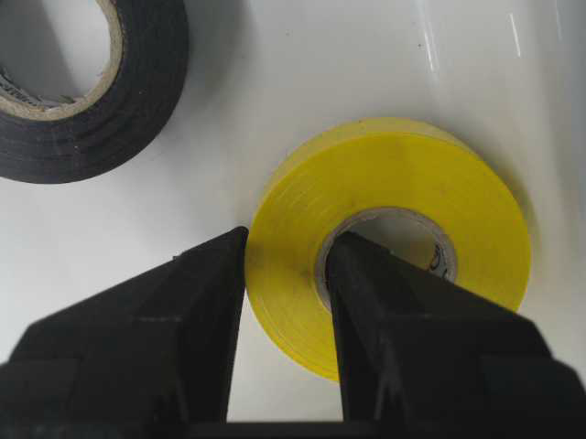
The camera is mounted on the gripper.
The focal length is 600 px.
1. Estimate how far from the lens the spot at pixel column 24, row 324 is. In centimeters, please.
17.2 cm
2. Between the spot at pixel column 428, row 304 and the spot at pixel column 468, row 258, what's closest to the camera?
the spot at pixel column 428, row 304
3. Camera distance of the spot at pixel column 518, row 91? In centimeters, please.
15.0 cm
4. Distance of the spot at pixel column 349, row 34 from camera < 9.4 cm?
no
5. Work out how far the spot at pixel column 135, row 190 is from the camera's viewpoint. In centimeters, please.
16.5 cm
